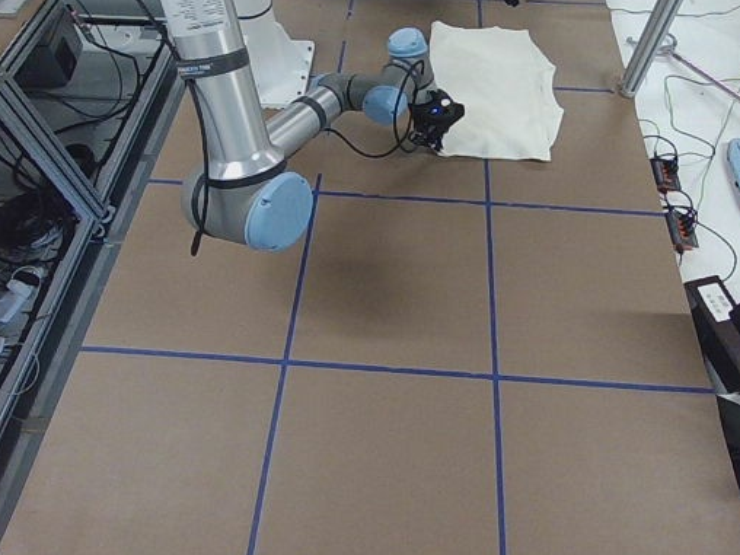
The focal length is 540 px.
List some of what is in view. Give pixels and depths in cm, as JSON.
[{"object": "aluminium frame equipment rack", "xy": [38, 162], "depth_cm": 181.1}]
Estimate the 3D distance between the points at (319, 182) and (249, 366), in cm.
45.3
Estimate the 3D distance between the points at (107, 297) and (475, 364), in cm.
75.6
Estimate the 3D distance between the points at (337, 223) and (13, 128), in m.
1.177
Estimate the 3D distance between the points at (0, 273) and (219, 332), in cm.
139.9
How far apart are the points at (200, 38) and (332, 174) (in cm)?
66.1
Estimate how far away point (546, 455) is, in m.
0.931
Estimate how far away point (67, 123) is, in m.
2.411
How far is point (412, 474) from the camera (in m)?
0.914
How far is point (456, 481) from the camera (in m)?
0.910
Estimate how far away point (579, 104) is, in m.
1.435
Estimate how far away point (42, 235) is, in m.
1.999
